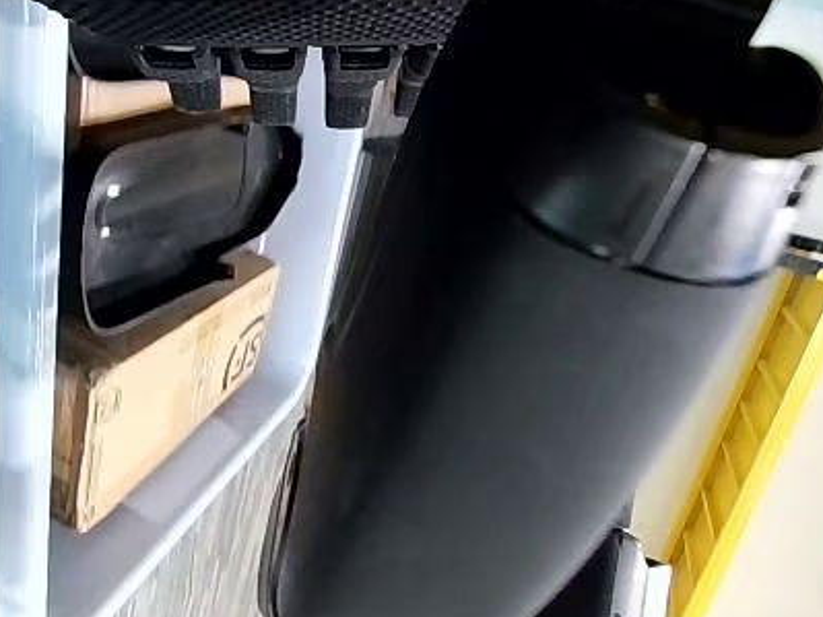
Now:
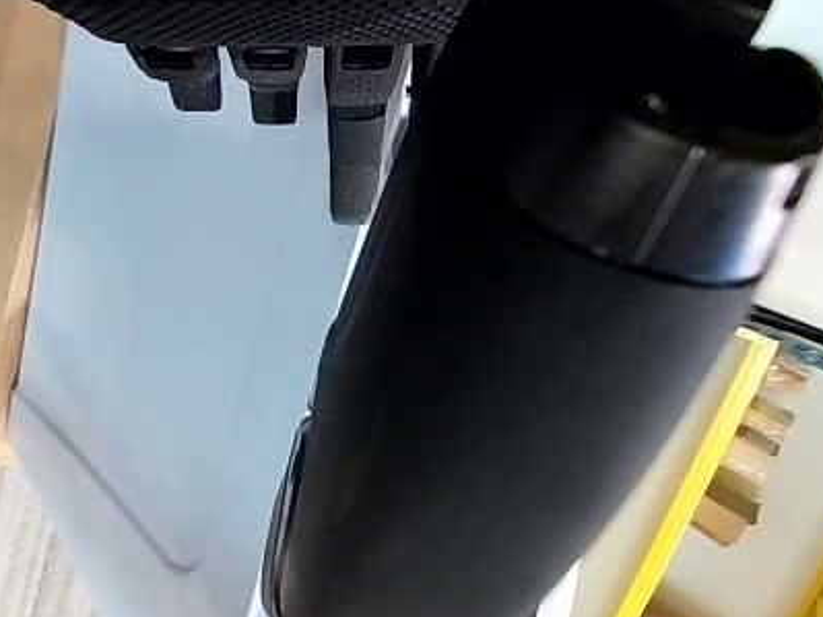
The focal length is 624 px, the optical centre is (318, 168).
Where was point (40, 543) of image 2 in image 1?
out of view
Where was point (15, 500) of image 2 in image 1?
out of view
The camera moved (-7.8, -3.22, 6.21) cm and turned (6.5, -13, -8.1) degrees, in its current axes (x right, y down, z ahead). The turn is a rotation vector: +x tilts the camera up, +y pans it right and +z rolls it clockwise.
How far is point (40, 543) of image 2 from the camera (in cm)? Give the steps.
Same point in image 1: out of view, so can't triangulate
Depth ≈ 74.9 cm
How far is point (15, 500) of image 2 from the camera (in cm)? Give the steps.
Same point in image 1: out of view, so can't triangulate
Depth ≈ 69.7 cm
